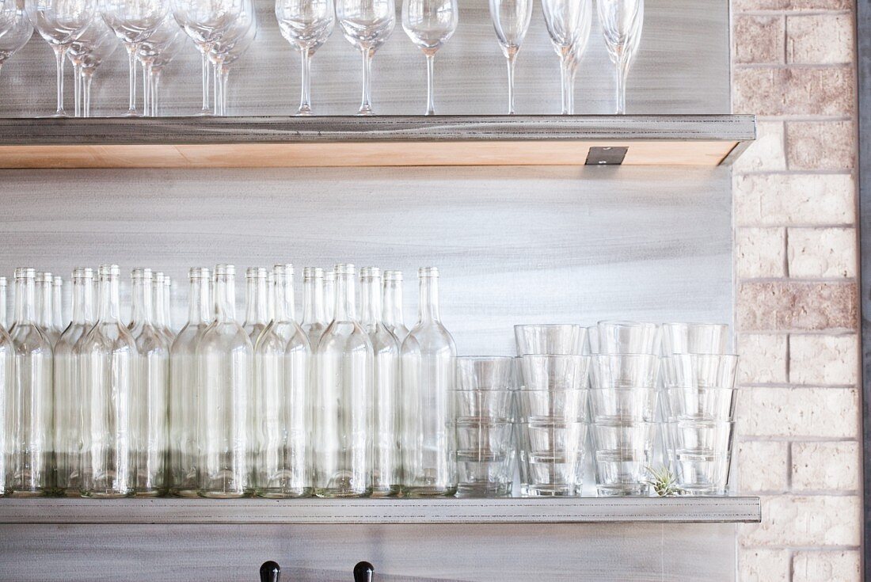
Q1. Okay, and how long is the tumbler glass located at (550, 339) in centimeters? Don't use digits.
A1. nine centimetres

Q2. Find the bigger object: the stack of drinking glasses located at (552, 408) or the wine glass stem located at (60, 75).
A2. the stack of drinking glasses

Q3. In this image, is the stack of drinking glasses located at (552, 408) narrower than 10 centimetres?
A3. yes

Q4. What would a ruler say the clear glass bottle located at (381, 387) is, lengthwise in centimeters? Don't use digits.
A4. twenty-nine centimetres

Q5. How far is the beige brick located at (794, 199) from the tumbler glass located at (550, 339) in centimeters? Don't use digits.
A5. forty-eight centimetres

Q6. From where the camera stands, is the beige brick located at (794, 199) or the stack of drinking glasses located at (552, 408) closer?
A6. the stack of drinking glasses

